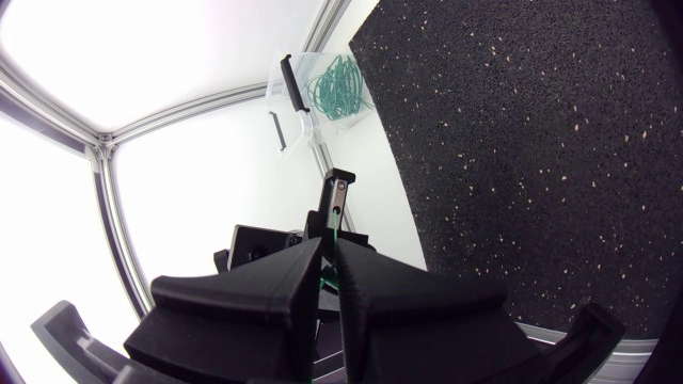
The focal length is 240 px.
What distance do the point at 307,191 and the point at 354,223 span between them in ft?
0.616

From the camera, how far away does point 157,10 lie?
10.76 inches

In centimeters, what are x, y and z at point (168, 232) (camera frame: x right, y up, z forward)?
(-52.1, -16.6, 63.6)

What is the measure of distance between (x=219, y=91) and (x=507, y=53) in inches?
30.30

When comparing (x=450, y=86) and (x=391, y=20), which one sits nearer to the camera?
(x=450, y=86)

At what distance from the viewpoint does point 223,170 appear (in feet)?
2.361

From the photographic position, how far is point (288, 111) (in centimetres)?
80.0

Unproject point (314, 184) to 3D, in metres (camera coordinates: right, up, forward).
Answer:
(-0.058, -0.013, 0.816)

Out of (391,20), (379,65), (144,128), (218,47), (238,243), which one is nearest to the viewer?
(238,243)

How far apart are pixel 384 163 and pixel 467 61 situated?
0.303m

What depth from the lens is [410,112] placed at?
0.384m

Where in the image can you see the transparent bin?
[306,107]

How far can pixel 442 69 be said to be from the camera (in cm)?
29.2

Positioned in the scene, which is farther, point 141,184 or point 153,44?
point 141,184

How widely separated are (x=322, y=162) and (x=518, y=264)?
2.096ft

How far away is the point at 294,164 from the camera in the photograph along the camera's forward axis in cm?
80.0

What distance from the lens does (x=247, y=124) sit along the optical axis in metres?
0.760

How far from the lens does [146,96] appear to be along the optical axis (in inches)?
20.16
